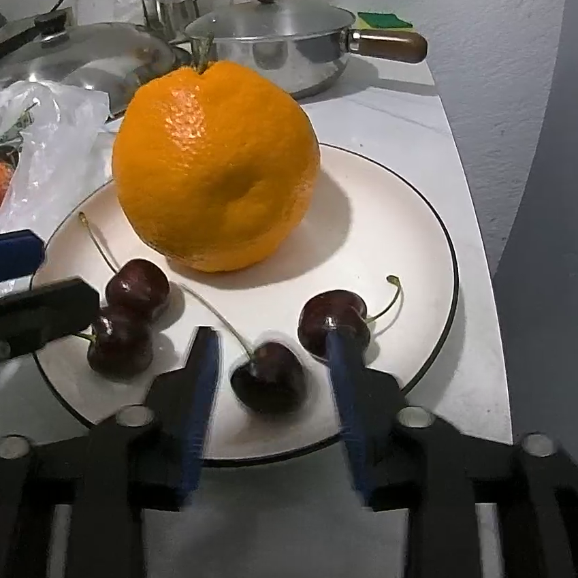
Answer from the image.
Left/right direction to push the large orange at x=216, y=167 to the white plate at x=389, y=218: right.
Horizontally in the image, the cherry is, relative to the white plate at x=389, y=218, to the left.
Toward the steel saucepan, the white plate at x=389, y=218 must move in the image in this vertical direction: up.
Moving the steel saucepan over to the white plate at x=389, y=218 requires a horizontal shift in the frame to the right.
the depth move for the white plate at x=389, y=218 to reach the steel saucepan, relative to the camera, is farther
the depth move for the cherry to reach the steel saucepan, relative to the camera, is farther
